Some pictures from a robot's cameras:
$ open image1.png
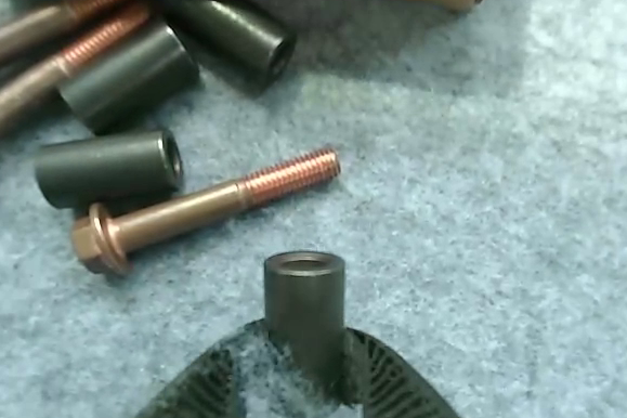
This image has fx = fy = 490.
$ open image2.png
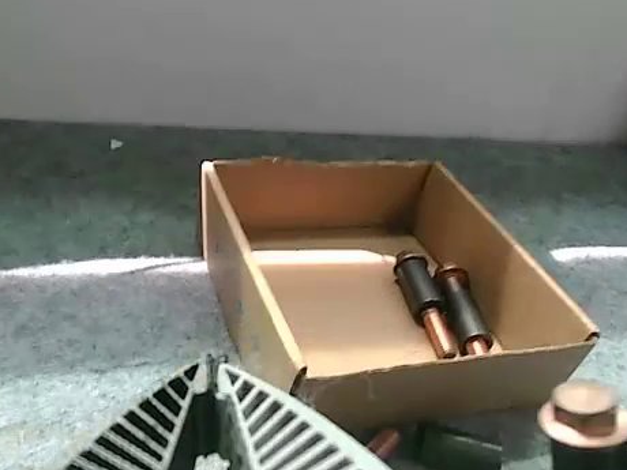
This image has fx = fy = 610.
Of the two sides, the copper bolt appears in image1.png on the left.
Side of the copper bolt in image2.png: right.
